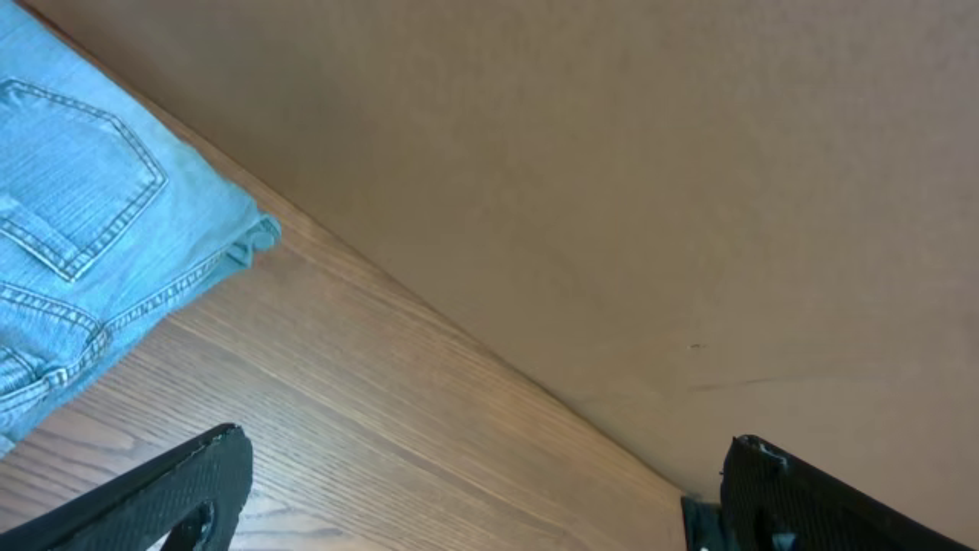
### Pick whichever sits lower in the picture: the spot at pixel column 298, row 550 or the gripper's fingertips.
In the picture, the spot at pixel column 298, row 550 appears lower than the gripper's fingertips.

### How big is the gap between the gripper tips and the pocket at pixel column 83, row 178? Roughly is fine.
The pocket at pixel column 83, row 178 is 406 mm away.

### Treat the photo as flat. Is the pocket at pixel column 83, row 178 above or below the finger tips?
The pocket at pixel column 83, row 178 appears above the finger tips in the photo.

